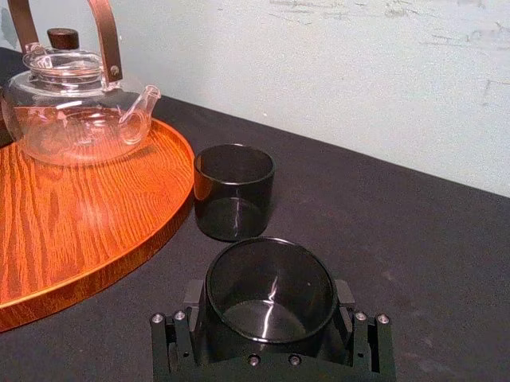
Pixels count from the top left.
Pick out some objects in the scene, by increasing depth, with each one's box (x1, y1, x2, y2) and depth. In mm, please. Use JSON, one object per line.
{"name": "round wooden tray", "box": [0, 119, 194, 332], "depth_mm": 250}
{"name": "clear glass teapot", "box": [2, 0, 161, 166], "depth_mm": 295}

